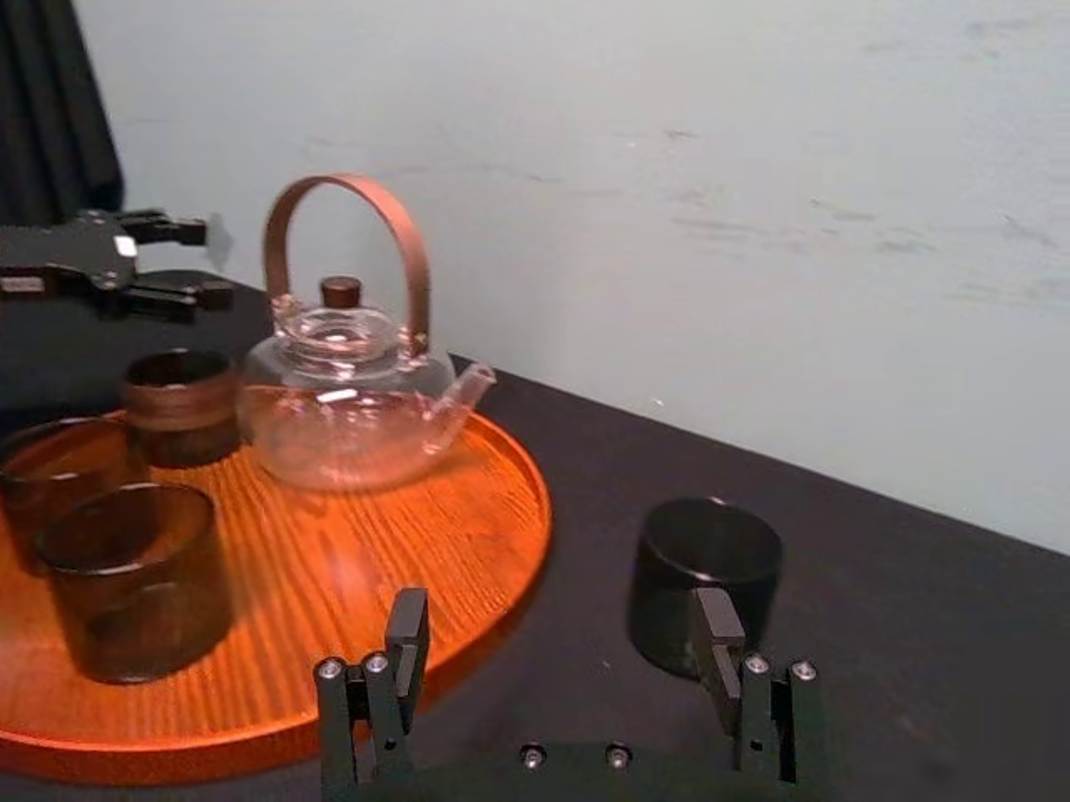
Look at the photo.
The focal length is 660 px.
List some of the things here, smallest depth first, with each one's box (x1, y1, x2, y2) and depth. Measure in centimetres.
1. brown glass cup: [35, 483, 232, 683], 25.7 cm
2. black cup: [629, 498, 782, 678], 34.0 cm
3. round wooden tray: [0, 416, 550, 785], 34.2 cm
4. brown glass cup: [0, 418, 149, 575], 36.5 cm
5. glass teapot: [237, 174, 495, 490], 39.0 cm
6. brown glass cup: [122, 349, 241, 468], 40.4 cm
7. black curtain: [0, 0, 124, 226], 90.7 cm

